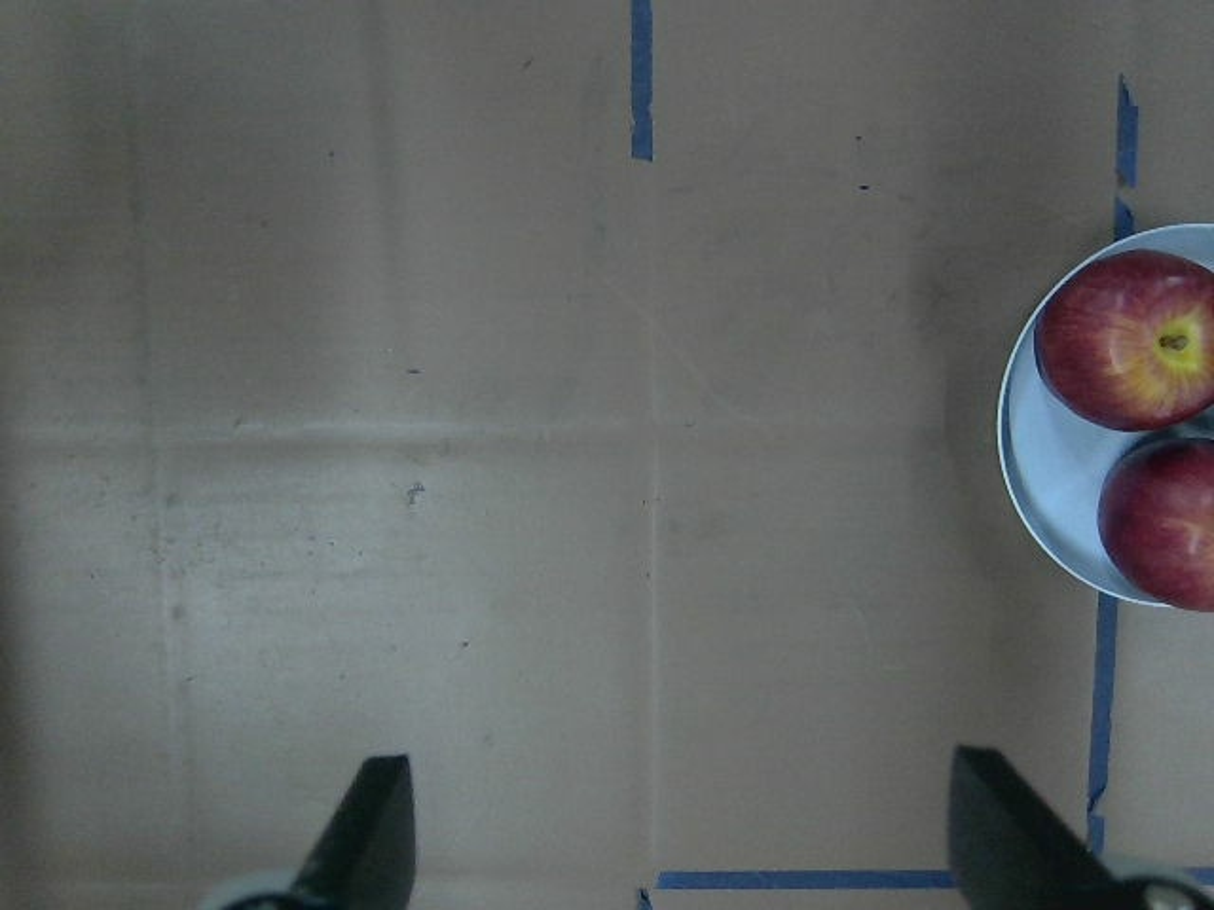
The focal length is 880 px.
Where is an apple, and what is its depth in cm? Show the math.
Position in the image: (1123, 340)
Opposite edges: (1123, 253), (1123, 429)
Size in the image = 429 − 253 = 176 px
Real size ≈ 7.5 cm
Distance = focal length × real size / size in the image = 880 × 7.5 / 176 = 37.5 cm
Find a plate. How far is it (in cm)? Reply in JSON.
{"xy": [1055, 455], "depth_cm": 42.5}
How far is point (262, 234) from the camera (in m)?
0.43
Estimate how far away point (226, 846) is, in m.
0.46
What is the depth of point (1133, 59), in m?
0.41
